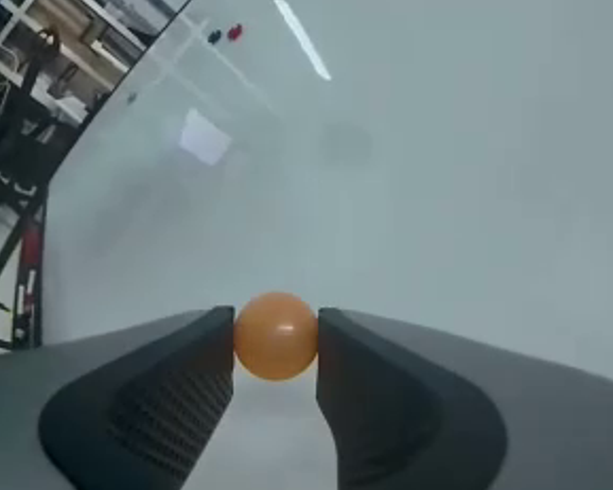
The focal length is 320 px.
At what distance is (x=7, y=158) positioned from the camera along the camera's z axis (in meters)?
1.27

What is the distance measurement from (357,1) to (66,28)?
2.71m

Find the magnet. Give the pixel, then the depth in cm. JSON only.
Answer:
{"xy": [236, 32], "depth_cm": 42.5}

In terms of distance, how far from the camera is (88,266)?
423mm

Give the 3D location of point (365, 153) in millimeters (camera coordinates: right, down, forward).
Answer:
(46, -68, 236)

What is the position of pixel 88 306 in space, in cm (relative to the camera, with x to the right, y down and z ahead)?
(-28.5, 9.5, 38.3)

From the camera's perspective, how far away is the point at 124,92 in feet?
2.17

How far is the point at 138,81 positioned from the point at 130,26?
2.14m

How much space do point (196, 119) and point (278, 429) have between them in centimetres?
36.9

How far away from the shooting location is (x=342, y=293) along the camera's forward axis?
0.21 m

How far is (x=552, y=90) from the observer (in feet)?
0.56

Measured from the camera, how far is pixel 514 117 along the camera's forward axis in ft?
0.59

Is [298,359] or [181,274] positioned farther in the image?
[181,274]

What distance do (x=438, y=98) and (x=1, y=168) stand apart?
6.824 feet

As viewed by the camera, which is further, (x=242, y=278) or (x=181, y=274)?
(x=181, y=274)

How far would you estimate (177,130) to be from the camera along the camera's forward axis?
0.41m

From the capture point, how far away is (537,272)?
6.19 inches

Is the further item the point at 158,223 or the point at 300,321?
the point at 158,223
